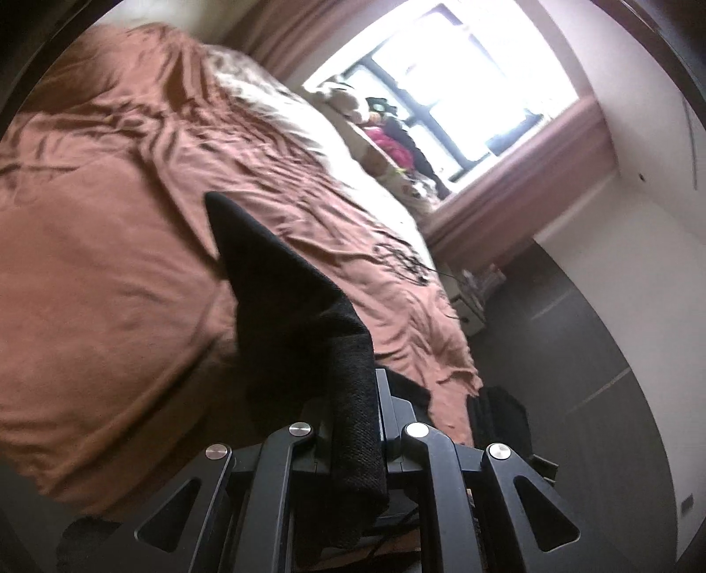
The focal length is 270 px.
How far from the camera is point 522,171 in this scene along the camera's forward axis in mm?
1334

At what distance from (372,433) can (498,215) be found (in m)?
1.916

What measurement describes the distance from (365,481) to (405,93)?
2528 mm

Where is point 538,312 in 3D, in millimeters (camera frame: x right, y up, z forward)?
(1265, -49, 1560)

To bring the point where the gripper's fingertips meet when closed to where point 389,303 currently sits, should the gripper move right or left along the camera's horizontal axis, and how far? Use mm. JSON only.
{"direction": "right", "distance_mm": 91}

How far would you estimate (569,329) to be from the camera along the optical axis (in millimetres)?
1327

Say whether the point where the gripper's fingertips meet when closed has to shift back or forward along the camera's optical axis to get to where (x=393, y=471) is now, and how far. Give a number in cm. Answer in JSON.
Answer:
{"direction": "back", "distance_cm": 6.4}

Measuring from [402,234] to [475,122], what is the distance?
1720 millimetres

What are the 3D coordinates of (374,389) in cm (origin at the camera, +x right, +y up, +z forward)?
(0.8, -3.2, 9.9)

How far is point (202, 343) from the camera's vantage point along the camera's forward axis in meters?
0.268

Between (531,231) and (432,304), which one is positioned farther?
(531,231)

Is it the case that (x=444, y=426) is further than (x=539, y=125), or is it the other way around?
(x=539, y=125)

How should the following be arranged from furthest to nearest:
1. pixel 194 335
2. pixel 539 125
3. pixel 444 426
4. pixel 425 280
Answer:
pixel 539 125
pixel 425 280
pixel 444 426
pixel 194 335

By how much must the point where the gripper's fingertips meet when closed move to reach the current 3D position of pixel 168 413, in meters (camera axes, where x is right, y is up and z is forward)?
(-0.172, -0.066, 0.066)

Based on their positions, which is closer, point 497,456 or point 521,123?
point 497,456

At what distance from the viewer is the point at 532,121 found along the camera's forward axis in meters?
1.420

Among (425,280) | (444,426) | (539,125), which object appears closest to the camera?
(444,426)

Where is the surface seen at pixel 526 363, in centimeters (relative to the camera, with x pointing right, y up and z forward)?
(110.8, -37.5, 147.9)

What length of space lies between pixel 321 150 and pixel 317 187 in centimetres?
25.6

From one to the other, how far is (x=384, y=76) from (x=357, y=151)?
1.016 metres

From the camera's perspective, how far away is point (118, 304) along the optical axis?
0.679ft

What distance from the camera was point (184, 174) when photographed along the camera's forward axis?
38.9 centimetres

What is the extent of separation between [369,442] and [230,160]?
0.635 m

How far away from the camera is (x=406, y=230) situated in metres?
1.289

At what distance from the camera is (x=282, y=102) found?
88.6cm

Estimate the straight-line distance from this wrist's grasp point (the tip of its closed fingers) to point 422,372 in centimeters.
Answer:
52.4

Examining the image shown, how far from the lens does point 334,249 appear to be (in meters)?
0.613
